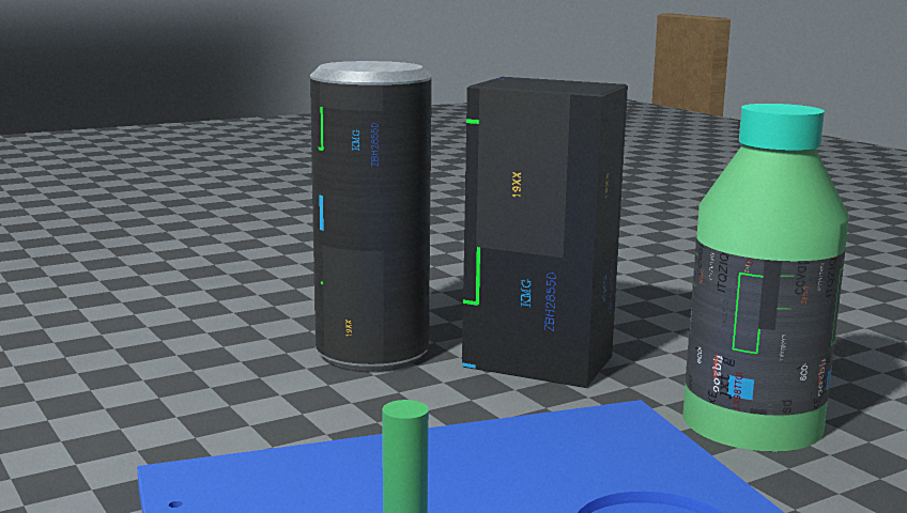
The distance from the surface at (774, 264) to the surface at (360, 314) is 0.180 m.
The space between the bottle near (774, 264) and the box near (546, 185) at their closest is 0.043 m.
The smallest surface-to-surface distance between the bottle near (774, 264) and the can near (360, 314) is 0.121 m.
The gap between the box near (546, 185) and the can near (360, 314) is 0.019 m.
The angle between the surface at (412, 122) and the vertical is 0 deg.
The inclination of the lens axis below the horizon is 16 deg.
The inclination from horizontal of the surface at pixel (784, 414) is 89 deg.
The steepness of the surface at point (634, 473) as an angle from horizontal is 0 deg.
